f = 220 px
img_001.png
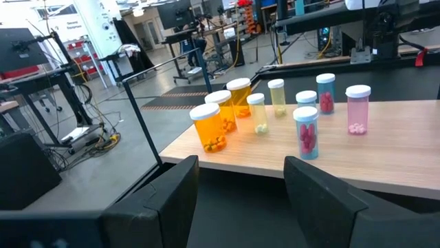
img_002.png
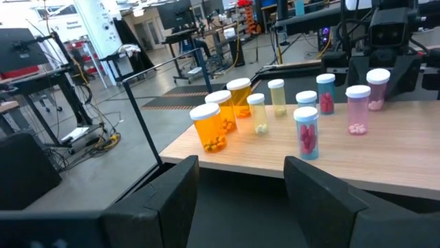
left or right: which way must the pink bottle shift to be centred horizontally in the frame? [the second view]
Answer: Left.
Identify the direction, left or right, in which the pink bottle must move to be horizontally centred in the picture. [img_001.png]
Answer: Left.
